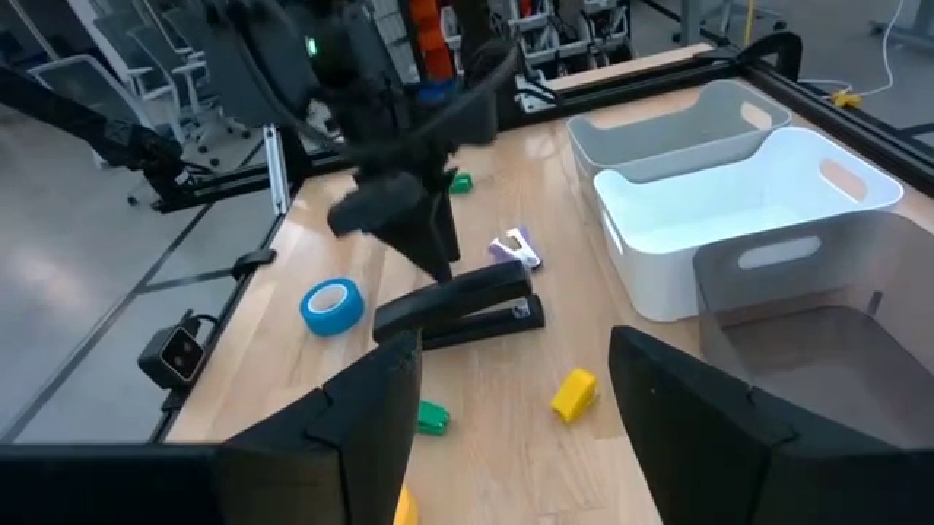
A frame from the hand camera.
Input: How far does the hand have to reach forward to get level with the white bin at column 803, row 181? In cm, please.
Output: 32.8 centimeters
Input: Should the jaws be shifted right to match up with the white bin at column 803, row 181?
Output: yes
